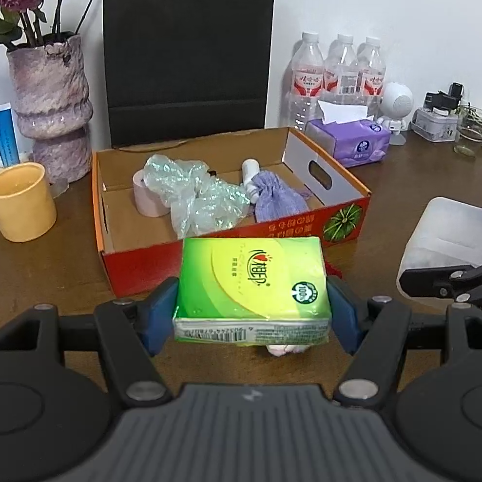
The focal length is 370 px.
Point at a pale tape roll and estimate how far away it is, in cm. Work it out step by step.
Location: (149, 204)
Edge pixels: (132, 178), (158, 216)
Size in the image = √((158 − 132)² + (216 − 178)²) = 46 px
Real size ≈ 6.4 cm
Distance = focal length × real size / size in the image = 370 × 6.4 / 46 = 51.5 cm
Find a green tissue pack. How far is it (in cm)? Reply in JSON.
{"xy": [260, 290], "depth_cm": 14.2}
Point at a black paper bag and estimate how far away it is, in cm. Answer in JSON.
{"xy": [187, 48], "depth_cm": 50.6}
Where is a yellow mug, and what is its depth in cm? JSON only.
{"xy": [17, 196], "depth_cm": 40.3}
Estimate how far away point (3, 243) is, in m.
0.43
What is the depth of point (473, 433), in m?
0.04
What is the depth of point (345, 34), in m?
0.65
